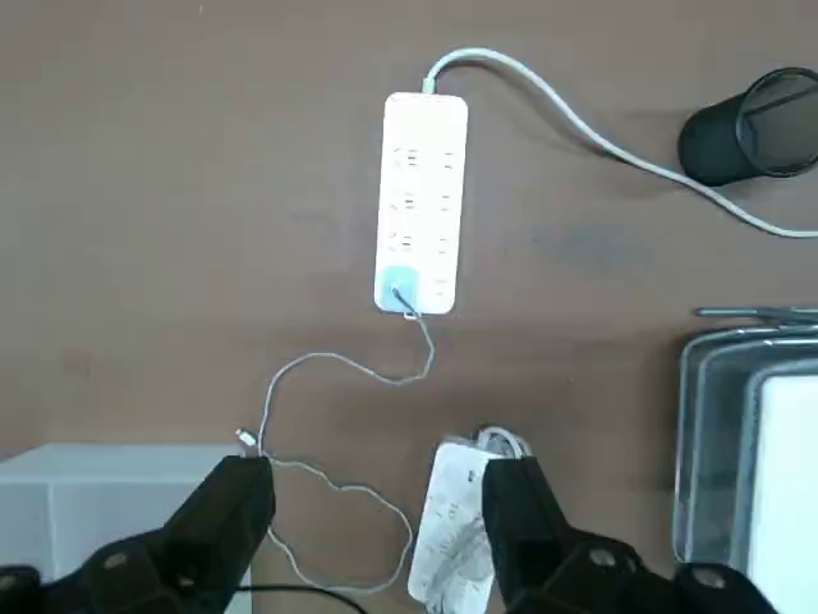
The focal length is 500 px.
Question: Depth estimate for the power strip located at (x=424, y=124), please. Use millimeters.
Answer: I'd estimate 479 mm.

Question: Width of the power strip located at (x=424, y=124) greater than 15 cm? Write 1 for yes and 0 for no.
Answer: 0

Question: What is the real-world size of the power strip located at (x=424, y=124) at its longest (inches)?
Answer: It's about 8.2 in long.

